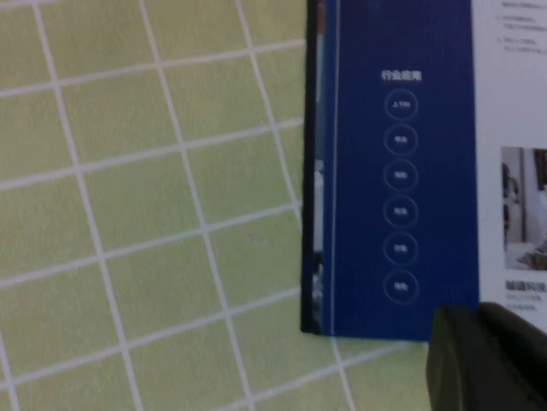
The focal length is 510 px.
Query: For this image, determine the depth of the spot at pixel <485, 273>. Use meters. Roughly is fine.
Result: 0.30 m
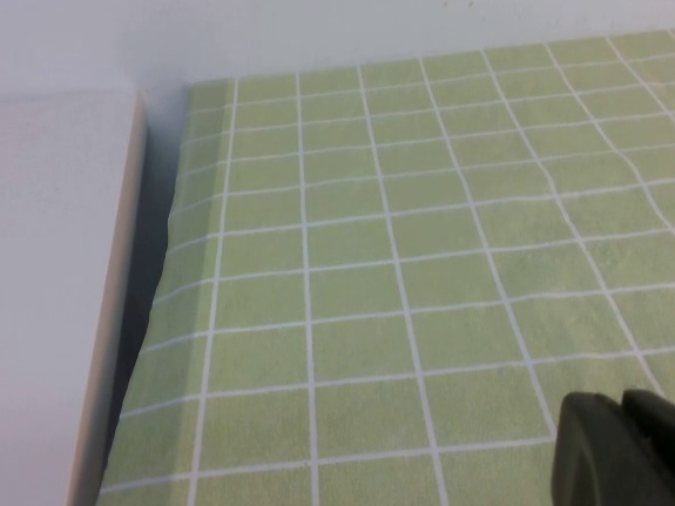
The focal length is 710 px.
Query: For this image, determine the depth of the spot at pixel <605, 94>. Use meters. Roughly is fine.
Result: 0.52 m
